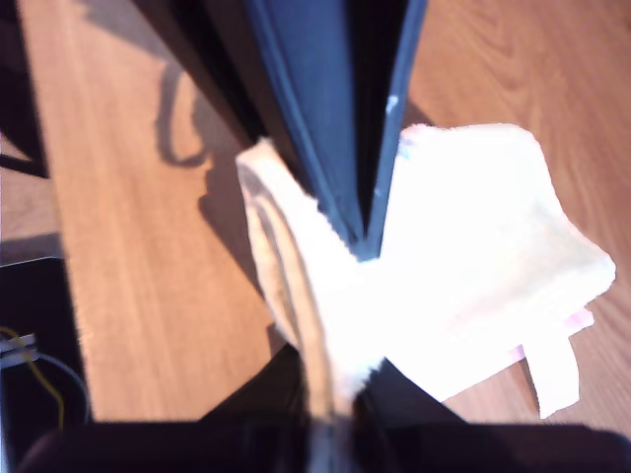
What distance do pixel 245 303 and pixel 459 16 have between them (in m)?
0.247

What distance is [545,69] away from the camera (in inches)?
12.47

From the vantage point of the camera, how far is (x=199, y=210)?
20.2cm

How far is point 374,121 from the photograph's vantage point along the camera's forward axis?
0.283 ft

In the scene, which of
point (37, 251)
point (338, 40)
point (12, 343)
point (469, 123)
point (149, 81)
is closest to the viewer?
point (338, 40)

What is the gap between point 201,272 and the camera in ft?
0.633

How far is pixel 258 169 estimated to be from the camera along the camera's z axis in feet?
0.281

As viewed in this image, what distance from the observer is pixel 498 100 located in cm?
29.0

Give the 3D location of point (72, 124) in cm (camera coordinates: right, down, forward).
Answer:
(-11.0, -5.0, 19.8)

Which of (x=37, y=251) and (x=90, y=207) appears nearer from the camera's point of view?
(x=90, y=207)

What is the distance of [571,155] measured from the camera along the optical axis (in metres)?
0.294

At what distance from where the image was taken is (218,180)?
21.0 cm

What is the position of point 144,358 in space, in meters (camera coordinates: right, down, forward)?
(-0.069, 0.047, 0.175)

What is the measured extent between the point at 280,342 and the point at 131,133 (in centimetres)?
11.6

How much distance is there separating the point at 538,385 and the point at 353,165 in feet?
0.626

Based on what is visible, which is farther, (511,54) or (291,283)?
(511,54)

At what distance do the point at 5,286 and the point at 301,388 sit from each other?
2.597ft

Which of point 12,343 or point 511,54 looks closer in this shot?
point 511,54

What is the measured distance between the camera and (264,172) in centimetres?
8.5

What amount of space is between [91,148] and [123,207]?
3.1 centimetres

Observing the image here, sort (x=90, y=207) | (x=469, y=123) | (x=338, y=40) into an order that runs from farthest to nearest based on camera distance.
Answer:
(x=469, y=123)
(x=90, y=207)
(x=338, y=40)

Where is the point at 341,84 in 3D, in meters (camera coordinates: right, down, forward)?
(0.004, -0.029, 0.083)

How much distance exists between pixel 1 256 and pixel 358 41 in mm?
966
